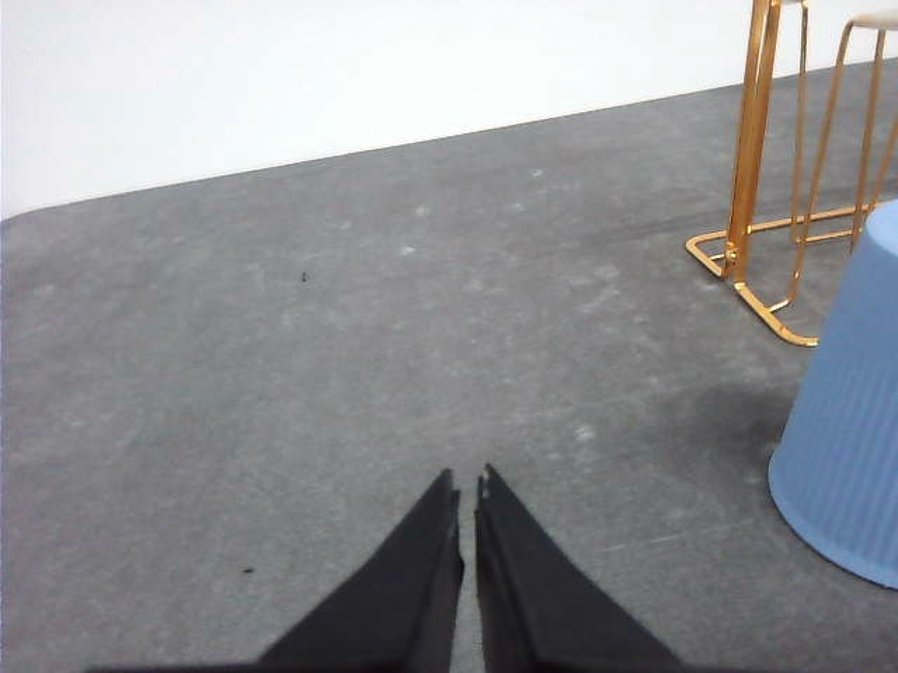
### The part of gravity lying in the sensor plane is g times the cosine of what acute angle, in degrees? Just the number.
33

